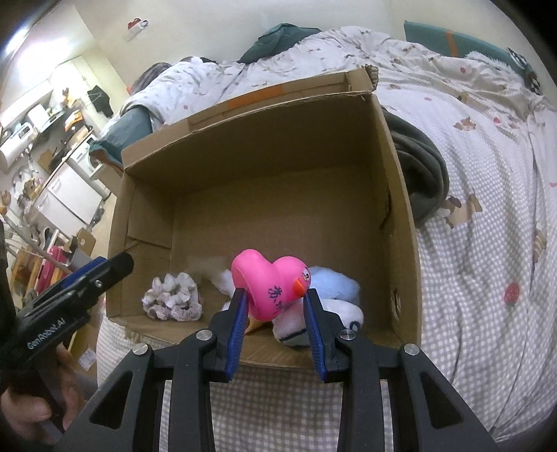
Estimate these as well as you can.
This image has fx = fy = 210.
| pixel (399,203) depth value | 11.5 cm |
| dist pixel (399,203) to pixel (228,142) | 15.8 cm |
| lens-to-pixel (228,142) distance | 18.6 cm |
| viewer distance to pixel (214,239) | 25.9 cm |
